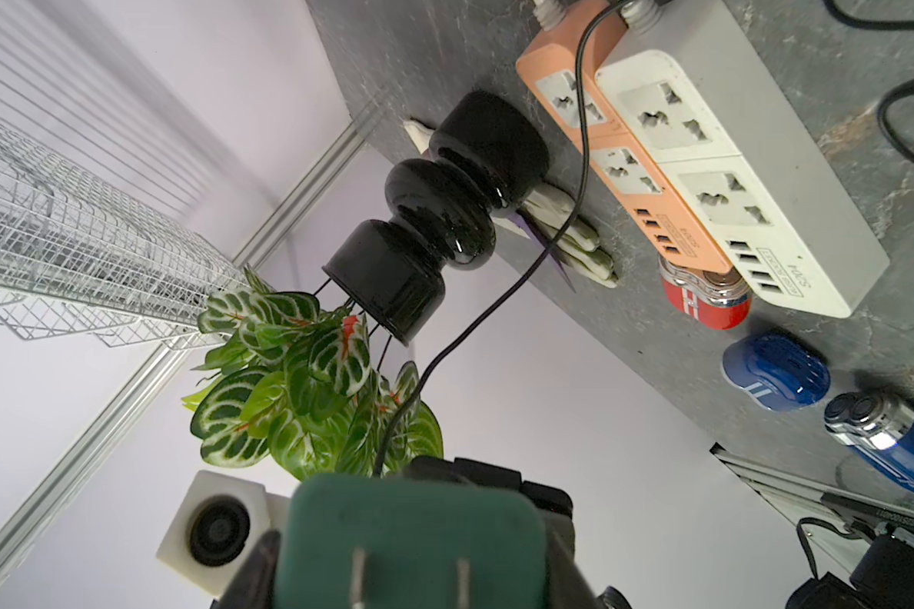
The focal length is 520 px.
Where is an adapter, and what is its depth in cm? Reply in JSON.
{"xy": [686, 81], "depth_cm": 20.3}
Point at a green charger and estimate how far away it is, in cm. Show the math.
Location: (409, 578)
Edge pixels: (276, 572), (545, 605)
Apparent size = √((545 − 276)² + (605 − 572)²) = 271 px
Actual size ≈ 3.9 cm
Distance from the camera = focal length × actual size ÷ apparent size = 520 × 3.9 ÷ 271 = 7.5 cm
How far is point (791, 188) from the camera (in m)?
0.219
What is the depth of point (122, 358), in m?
0.760
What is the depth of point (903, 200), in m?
0.210
